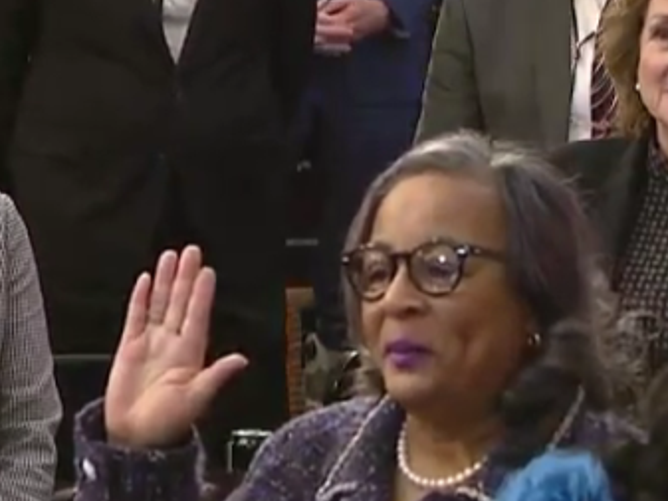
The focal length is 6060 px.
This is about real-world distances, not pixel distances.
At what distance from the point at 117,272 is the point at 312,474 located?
16.8 feet

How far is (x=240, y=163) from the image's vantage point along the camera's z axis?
11.9 m

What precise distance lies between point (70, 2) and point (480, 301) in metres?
5.27

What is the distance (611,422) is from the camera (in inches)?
251

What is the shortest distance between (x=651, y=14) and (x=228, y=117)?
2.51 metres

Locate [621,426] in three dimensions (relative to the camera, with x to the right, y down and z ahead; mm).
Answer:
(300, 184, 6333)

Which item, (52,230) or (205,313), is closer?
(205,313)

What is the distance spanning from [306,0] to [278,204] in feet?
1.36

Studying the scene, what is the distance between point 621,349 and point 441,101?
4027 millimetres

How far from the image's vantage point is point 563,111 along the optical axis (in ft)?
35.2

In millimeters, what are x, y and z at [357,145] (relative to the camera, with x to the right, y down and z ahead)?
(50, -223, 12857)

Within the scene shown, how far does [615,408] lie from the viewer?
6.50 metres

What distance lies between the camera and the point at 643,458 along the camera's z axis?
17.7 feet

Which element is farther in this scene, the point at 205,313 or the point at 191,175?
the point at 191,175

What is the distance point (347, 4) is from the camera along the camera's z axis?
12813mm

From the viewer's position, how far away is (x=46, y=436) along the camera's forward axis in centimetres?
849

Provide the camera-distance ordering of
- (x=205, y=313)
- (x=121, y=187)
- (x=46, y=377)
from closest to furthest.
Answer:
(x=205, y=313) → (x=46, y=377) → (x=121, y=187)

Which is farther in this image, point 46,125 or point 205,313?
point 46,125

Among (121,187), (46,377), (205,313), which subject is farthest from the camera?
(121,187)

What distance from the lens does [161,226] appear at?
11.8 metres

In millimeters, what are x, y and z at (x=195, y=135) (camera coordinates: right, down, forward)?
(-269, -223, 11759)

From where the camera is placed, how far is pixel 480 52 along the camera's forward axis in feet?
35.8

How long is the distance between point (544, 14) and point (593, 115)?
270mm
